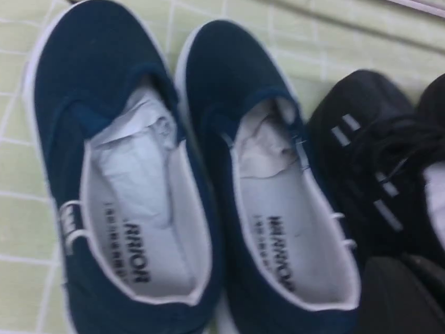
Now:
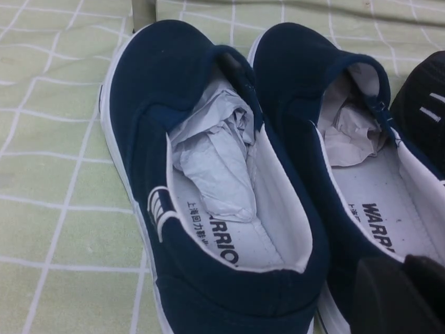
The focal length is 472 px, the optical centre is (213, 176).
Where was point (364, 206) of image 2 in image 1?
[269, 219]
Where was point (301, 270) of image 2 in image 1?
[194, 303]
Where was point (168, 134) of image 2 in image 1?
[88, 140]
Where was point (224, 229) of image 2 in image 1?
[137, 233]
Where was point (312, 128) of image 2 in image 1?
[228, 150]
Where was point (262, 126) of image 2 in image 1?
[182, 142]
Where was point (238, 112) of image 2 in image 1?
[162, 120]
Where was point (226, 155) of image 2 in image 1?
[146, 160]
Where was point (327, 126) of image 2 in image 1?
[248, 136]
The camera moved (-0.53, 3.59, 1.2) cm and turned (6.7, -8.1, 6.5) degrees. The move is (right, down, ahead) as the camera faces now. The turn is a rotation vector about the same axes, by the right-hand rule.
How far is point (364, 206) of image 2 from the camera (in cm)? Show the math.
Match in image 1: (269, 219)
Lens distortion: small
With the camera's turn undone = (269, 219) rotated by (-6.7, 8.1, -6.5) degrees = (348, 267)
Disparity in y = 267 - 206 = 61 px
Pixels from centre = 267 - 176 = 91 px
Depth = (focal length × move down - pixels from centre × move ahead) / disparity = (472 × 3.59 - 91 × 1.2) / 61 = (1694.48 - 109.2) / 61 = 1585.28 / 61 = 26.0 cm
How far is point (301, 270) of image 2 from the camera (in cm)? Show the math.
Match in image 1: (194, 303)
Lens distortion: small
With the camera's turn undone = (194, 303) rotated by (-6.7, 8.1, -6.5) degrees = (280, 363)
Disparity in y = 363 - 270 = 93 px
Pixels from centre = 363 - 176 = 187 px
Depth = (focal length × move down - pixels from centre × move ahead) / disparity = (472 × 3.59 - 187 × 1.2) / 93 = (1694.48 - 224.4) / 93 = 1470.08 / 93 = 15.8 cm
